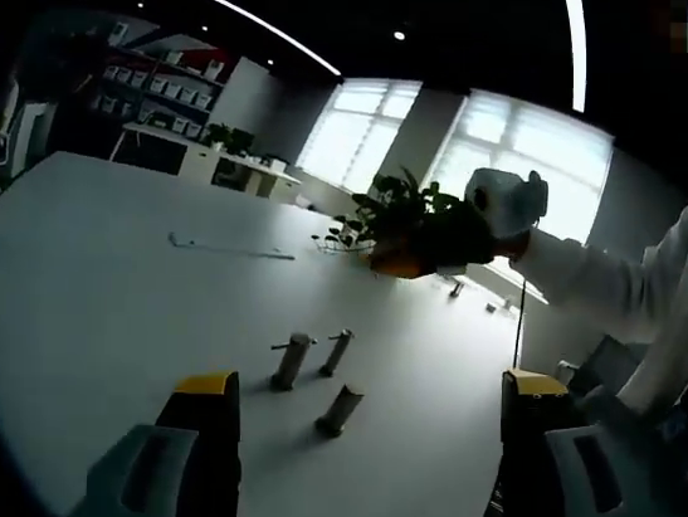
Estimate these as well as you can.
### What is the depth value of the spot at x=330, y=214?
146.0 in.

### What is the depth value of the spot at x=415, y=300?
29.2 in.

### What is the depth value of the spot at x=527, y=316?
75.8 in.

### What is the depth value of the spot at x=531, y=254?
9.8 in.

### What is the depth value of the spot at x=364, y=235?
33.5 in.

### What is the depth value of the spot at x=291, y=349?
9.1 in.

